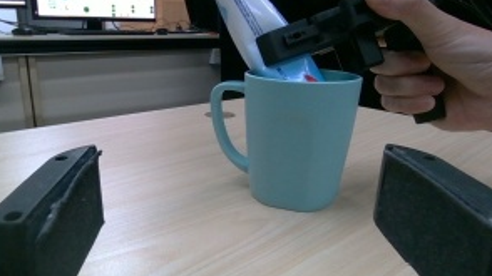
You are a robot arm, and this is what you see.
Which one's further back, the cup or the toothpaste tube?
The toothpaste tube
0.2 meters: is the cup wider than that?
No
